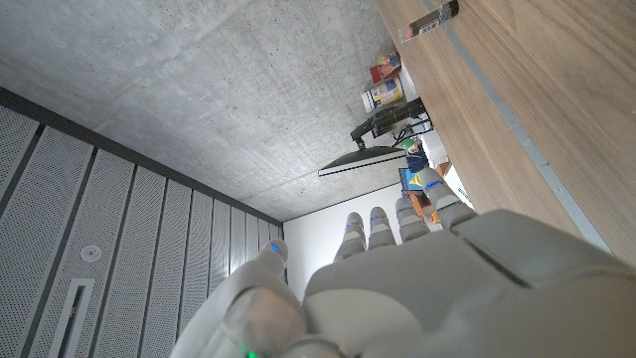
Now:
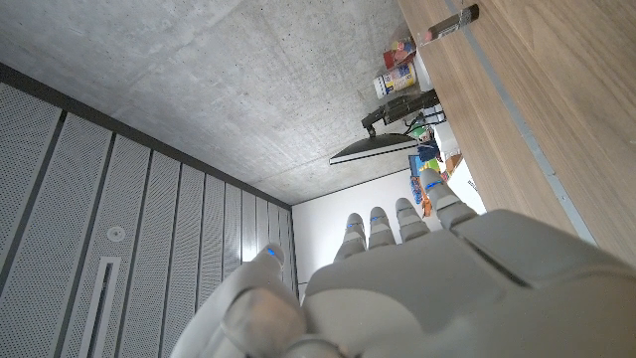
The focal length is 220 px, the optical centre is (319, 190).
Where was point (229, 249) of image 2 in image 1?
[215, 266]
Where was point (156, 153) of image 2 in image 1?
[140, 168]
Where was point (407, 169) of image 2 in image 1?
[398, 183]
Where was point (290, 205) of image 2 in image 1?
[282, 222]
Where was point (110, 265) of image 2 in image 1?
[82, 287]
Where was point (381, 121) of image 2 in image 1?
[369, 134]
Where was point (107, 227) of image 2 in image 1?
[82, 246]
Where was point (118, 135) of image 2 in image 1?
[100, 150]
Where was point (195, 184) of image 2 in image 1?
[180, 200]
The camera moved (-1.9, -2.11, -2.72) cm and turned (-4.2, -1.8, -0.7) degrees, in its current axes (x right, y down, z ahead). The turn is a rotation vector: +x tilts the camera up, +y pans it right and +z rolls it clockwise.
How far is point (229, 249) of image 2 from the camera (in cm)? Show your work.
Match in image 1: (215, 266)
Lens distortion: small
With the camera's turn undone = (215, 266) rotated by (4.2, 1.8, 0.7) degrees = (225, 246)
Disparity in x = 225 - 229 = -4 px, too small to triangulate
Depth ~ 177.9 cm
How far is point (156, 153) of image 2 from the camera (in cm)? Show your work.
Match in image 1: (140, 168)
Lens distortion: small
With the camera's turn undone = (140, 168) rotated by (4.2, 1.8, 0.7) degrees = (150, 150)
Disparity in x = 150 - 156 = -6 px, too small to triangulate
Depth ~ 144.0 cm
